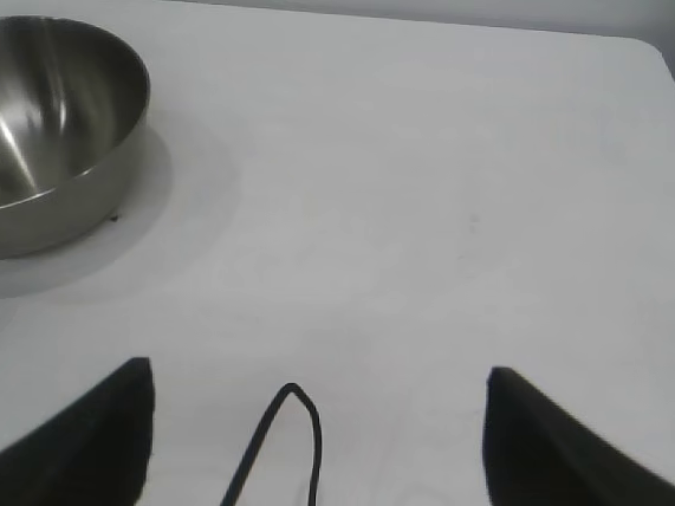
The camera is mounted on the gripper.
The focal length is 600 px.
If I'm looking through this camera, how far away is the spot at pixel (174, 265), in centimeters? 43.1 cm
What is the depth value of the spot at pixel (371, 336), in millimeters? 398 mm
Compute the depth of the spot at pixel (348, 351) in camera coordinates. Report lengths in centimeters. 39.0 cm
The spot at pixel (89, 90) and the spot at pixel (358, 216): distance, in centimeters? 24.2 cm
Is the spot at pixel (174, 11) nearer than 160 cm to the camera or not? Yes
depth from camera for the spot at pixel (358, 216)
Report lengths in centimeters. 46.8 cm
